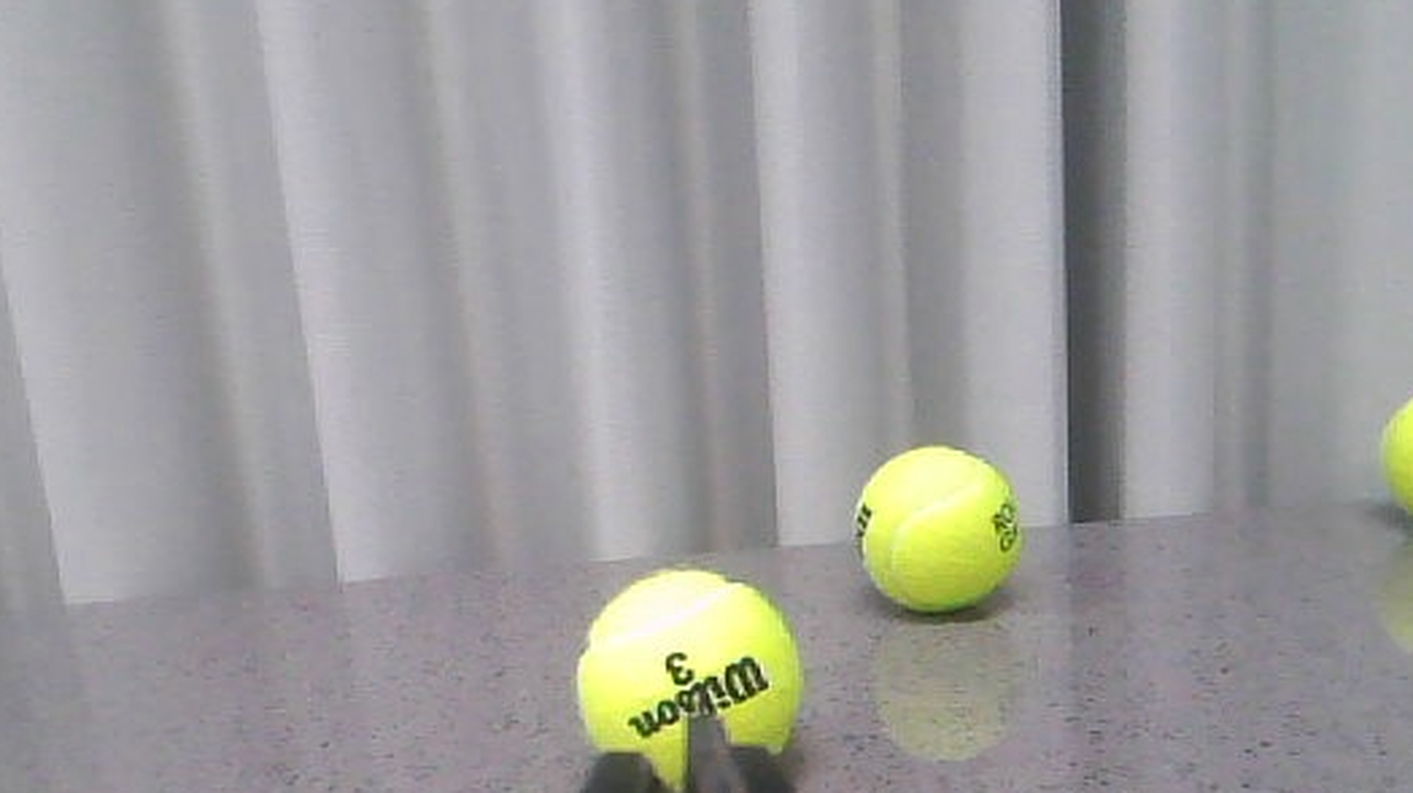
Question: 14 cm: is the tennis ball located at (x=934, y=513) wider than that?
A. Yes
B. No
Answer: B.

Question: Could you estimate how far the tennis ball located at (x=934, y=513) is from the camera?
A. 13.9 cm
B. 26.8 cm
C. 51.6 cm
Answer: C.

